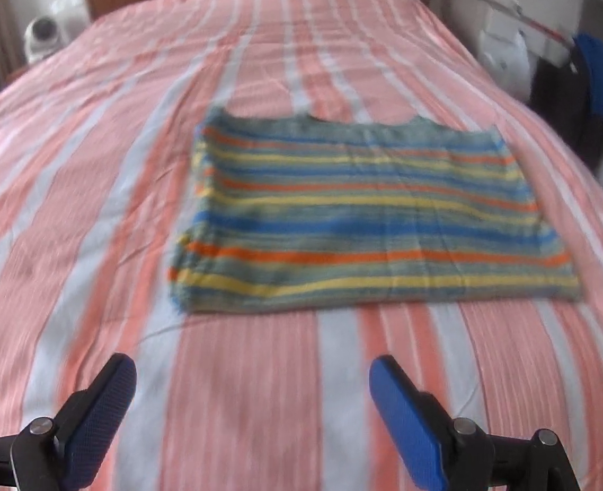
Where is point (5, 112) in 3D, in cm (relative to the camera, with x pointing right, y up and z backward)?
(-61.3, 30.9, -44.0)

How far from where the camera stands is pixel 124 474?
116 mm

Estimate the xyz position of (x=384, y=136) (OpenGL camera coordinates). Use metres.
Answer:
(0.099, 0.127, -0.358)

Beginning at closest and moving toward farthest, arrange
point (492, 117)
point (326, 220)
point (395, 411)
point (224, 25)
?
point (395, 411)
point (326, 220)
point (492, 117)
point (224, 25)

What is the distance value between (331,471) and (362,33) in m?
1.062

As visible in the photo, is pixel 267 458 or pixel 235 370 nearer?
pixel 267 458

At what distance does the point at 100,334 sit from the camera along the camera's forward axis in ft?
0.550

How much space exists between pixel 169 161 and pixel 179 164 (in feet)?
0.048

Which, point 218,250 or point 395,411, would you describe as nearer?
point 395,411

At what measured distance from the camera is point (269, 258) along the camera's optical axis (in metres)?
0.217

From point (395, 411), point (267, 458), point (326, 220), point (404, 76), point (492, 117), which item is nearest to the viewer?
point (395, 411)

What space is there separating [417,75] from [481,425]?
2.031 feet

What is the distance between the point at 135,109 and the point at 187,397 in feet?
1.266

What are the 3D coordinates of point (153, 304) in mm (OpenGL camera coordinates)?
(-92, -37, -186)

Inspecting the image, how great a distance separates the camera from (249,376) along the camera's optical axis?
0.529 ft

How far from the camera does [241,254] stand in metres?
0.216

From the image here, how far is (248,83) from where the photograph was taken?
0.448 metres

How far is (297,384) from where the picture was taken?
0.161 m

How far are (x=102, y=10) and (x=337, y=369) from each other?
77.99 inches

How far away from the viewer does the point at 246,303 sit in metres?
0.191

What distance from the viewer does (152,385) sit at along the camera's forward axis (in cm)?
15.1

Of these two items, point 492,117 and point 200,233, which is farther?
point 492,117

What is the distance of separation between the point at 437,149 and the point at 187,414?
0.358 meters
